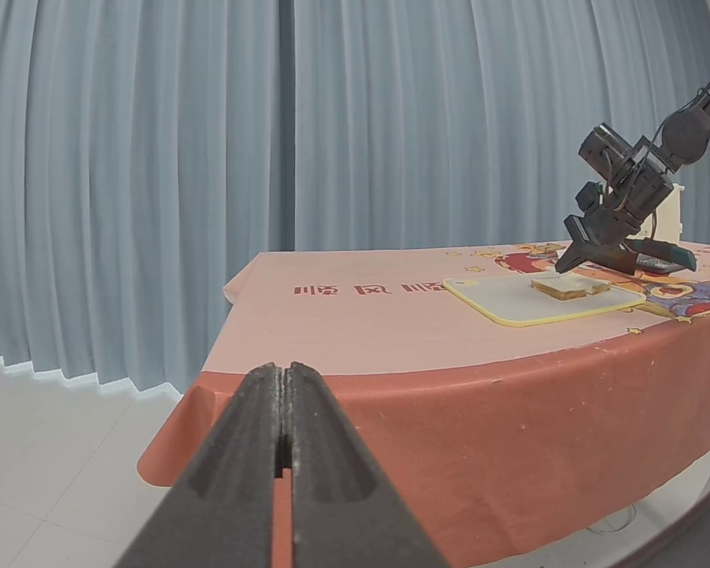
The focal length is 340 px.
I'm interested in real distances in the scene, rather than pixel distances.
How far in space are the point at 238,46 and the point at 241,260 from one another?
2.800 ft

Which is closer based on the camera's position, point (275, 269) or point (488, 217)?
point (275, 269)

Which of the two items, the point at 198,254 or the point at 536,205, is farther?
the point at 536,205

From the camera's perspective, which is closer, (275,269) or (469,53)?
(275,269)

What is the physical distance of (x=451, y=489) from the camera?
0.29 metres

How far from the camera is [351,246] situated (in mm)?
1338

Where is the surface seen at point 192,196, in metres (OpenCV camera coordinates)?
(-0.622, -0.321, 1.186)

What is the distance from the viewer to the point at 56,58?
86.6 cm

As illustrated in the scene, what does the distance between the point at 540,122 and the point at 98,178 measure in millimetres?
1960

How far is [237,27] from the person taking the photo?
1019 mm

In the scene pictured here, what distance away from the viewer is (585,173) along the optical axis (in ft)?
4.90

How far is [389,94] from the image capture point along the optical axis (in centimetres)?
122.5

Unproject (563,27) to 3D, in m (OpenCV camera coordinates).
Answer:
(1.097, -1.128, 1.279)

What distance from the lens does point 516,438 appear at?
292 millimetres

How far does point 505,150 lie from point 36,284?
2178 mm

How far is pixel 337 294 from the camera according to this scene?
519 mm

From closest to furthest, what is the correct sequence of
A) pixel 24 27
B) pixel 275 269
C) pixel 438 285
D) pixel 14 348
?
pixel 438 285, pixel 275 269, pixel 24 27, pixel 14 348

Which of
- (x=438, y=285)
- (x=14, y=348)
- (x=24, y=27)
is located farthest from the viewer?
(x=14, y=348)

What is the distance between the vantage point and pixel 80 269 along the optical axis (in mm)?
1176

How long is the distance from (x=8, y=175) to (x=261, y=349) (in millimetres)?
1635

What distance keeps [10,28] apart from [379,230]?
2.00 meters

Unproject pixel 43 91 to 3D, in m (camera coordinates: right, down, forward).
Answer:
(-1.316, -0.764, 0.899)

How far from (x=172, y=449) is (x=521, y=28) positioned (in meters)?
1.86
